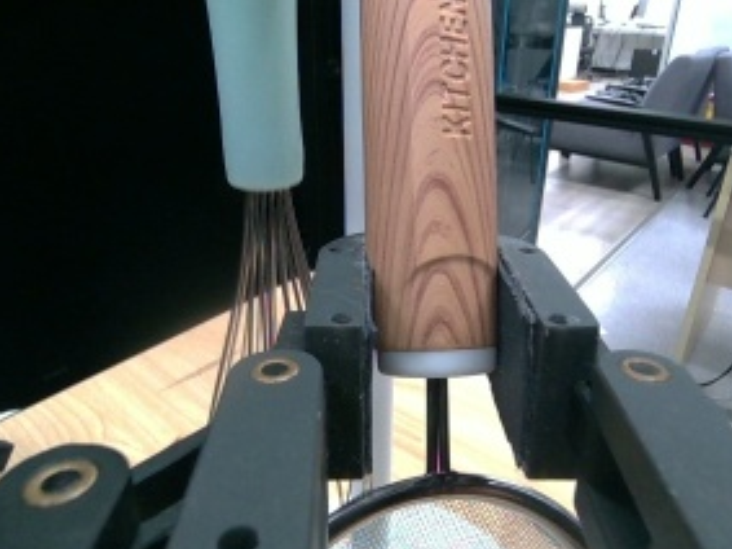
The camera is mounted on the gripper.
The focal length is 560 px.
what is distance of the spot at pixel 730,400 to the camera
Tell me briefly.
The spot at pixel 730,400 sits 156.0 centimeters from the camera.
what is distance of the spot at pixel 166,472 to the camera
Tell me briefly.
The spot at pixel 166,472 sits 6.8 centimeters from the camera.
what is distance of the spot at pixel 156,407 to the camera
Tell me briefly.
The spot at pixel 156,407 sits 51.9 centimeters from the camera.
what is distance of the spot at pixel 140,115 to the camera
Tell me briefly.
The spot at pixel 140,115 sits 114.3 centimeters from the camera.
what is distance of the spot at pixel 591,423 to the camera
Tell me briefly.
The spot at pixel 591,423 sits 7.2 centimeters from the camera.
